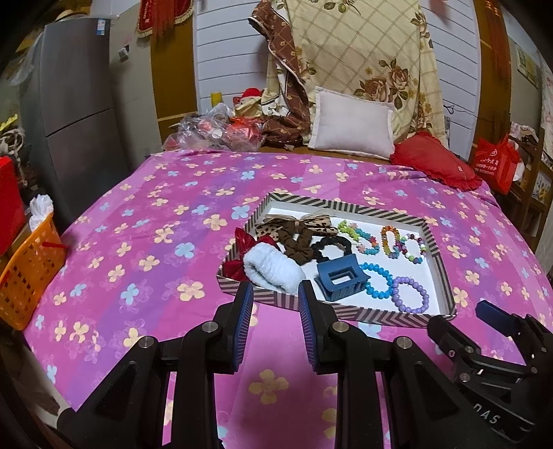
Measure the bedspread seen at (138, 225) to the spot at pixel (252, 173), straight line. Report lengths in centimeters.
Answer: Approximately 33.6 centimeters.
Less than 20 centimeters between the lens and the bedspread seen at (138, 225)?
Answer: Nope.
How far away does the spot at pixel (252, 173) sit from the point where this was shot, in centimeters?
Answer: Approximately 58.6 centimeters.
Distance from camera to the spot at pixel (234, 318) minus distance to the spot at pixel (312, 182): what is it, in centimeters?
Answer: Approximately -45.3 centimeters.
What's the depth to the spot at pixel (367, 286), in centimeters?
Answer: Approximately 27.6 centimeters.
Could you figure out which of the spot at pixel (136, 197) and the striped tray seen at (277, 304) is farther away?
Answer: The spot at pixel (136, 197).
